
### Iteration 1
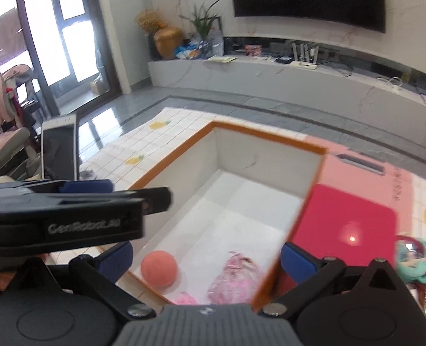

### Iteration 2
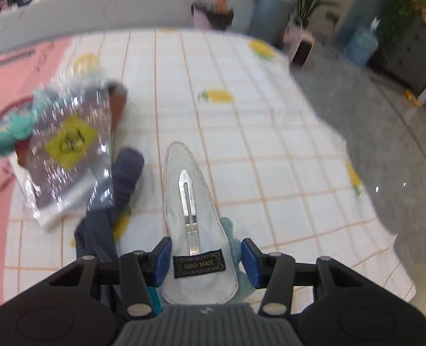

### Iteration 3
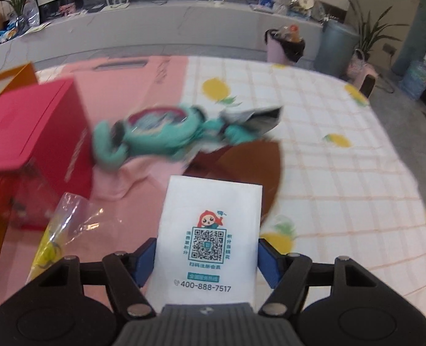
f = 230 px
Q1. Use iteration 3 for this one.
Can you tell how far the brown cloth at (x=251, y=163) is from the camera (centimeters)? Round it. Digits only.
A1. 26

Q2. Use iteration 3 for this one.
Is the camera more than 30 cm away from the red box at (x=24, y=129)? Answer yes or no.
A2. No


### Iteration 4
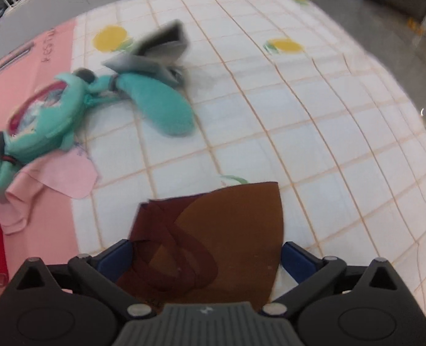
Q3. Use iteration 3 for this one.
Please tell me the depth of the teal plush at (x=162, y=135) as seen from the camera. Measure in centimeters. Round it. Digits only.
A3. 25

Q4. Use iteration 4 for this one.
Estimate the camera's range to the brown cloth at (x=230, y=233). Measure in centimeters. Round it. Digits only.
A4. 12

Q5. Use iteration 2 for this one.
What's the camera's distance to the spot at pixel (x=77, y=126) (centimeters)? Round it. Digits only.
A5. 19

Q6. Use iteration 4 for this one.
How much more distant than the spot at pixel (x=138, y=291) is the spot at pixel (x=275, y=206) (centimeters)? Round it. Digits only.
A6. 2

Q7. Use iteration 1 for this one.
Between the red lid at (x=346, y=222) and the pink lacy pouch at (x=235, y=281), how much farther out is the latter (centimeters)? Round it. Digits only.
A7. 5

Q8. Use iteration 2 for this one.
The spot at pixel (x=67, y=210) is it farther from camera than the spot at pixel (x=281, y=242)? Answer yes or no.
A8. No

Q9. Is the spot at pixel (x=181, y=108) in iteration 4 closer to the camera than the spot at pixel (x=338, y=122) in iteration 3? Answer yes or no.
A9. Yes

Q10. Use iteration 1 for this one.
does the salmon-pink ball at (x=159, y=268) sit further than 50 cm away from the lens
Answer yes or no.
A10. No

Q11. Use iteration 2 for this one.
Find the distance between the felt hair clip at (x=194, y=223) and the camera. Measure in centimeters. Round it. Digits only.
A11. 14

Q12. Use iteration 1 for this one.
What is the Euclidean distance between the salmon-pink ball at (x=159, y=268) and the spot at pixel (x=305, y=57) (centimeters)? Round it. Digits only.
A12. 176

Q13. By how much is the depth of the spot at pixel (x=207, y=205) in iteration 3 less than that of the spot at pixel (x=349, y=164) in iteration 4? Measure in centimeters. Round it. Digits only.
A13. 5

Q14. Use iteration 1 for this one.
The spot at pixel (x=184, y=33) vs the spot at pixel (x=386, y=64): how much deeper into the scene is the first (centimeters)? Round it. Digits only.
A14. 85

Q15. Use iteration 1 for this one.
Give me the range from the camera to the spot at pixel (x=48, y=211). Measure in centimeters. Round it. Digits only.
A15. 7

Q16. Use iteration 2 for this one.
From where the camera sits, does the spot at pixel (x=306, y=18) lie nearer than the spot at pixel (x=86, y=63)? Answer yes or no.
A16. No

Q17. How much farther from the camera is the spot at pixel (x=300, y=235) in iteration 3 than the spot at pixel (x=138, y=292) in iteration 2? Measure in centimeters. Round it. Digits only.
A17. 17

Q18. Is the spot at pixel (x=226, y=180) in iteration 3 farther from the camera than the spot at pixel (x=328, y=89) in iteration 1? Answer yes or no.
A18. No

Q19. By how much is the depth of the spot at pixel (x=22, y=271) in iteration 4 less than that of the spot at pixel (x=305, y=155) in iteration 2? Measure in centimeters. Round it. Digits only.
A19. 22

